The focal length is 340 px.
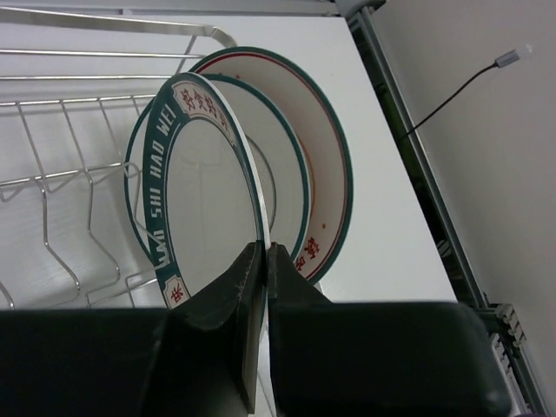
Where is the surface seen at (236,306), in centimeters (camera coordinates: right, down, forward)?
(-1.0, 2.3, 8.0)

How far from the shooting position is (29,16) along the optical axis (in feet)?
0.794

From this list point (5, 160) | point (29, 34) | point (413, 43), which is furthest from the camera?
point (413, 43)

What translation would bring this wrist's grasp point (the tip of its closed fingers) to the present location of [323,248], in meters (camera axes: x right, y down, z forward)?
(0.035, 0.008, 0.081)

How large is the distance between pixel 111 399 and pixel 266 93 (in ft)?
0.751

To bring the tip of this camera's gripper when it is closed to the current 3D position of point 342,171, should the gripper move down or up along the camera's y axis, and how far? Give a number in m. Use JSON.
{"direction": "up", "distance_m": 0.042}

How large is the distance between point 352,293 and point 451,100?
0.501 meters

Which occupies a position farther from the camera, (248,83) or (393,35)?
(393,35)

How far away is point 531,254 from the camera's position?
0.717 metres

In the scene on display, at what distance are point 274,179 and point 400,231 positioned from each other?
1.331 ft

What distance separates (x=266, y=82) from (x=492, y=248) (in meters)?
0.746

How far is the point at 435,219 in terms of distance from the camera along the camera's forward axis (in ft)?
2.714

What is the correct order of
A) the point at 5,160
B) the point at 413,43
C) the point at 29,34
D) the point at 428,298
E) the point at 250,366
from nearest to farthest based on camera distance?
the point at 250,366, the point at 5,160, the point at 29,34, the point at 428,298, the point at 413,43

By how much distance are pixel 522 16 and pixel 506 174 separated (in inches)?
11.36

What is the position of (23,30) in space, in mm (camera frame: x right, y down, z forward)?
(-226, -157, 297)

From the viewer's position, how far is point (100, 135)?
318 mm

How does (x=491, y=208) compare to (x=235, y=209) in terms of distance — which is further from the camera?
(x=491, y=208)

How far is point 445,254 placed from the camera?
2.750ft

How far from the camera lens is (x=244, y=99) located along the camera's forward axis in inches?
9.44

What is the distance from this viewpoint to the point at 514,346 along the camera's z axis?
0.764 meters

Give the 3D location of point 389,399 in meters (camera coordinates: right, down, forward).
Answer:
(0.009, 0.016, 0.029)

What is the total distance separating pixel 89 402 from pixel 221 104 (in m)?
0.140

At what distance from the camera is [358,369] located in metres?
0.030

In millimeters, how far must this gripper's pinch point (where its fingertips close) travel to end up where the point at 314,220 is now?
88

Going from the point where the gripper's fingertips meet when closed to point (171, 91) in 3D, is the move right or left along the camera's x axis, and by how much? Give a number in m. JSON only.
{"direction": "left", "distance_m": 0.057}

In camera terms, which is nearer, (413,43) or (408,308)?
(408,308)

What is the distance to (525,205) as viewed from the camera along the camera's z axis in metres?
0.693
